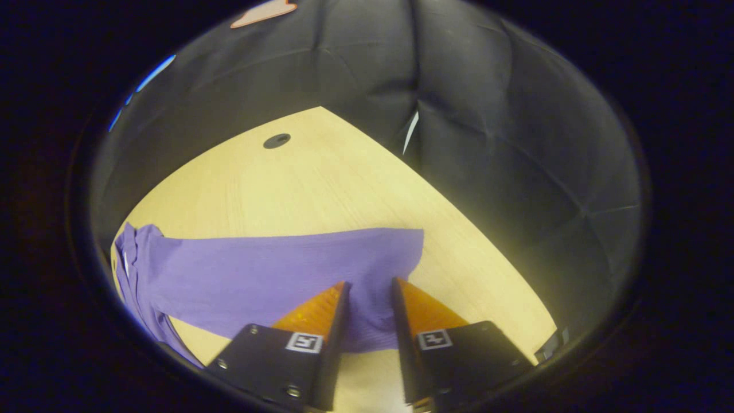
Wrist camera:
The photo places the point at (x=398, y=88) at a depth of 39 centimetres.
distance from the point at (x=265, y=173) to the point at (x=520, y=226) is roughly 56 centimetres
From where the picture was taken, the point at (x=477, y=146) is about 36 centimetres away.
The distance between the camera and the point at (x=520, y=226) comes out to 36 centimetres.
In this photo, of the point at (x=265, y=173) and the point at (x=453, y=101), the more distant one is the point at (x=453, y=101).
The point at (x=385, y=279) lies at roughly 15 centimetres from the camera.
